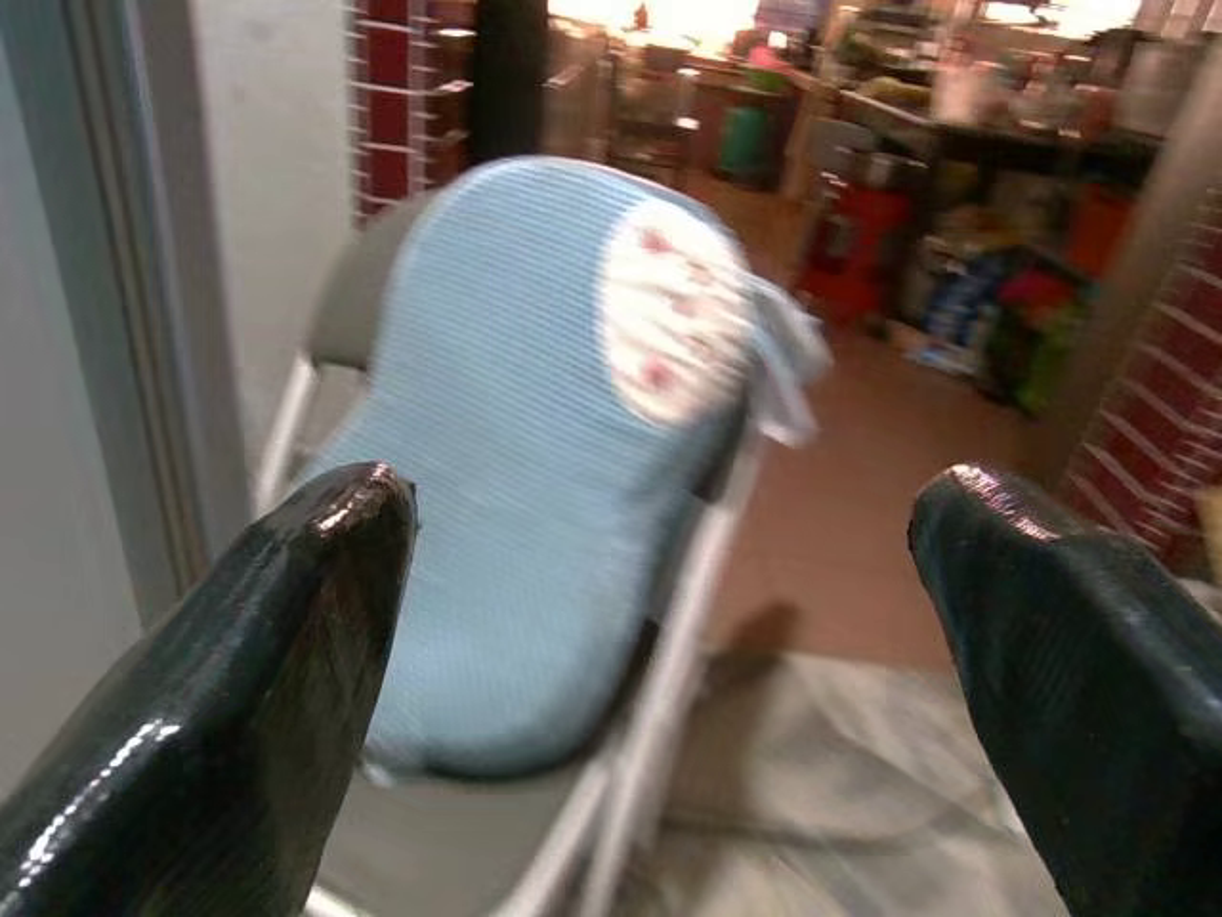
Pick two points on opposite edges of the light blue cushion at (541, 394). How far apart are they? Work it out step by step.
True size ≈ 47.1 cm
Opposite edges: (385, 771), (631, 180)
Size in pixels = √((631 - 385)² + (771 - 180)²) = 640 px
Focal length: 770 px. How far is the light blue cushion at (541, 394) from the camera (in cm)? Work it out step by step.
Distance = focal length × true size / size in pixels = 770 × 47.1 / 640 = 56.7 cm
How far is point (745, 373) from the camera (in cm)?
55.5
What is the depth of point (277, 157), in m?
0.811
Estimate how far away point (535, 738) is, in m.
0.550
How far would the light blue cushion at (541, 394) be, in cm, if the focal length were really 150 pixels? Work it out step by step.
Distance = focal length × true size / size in pixels = 150 × 47.1 / 640 = 11.0 cm
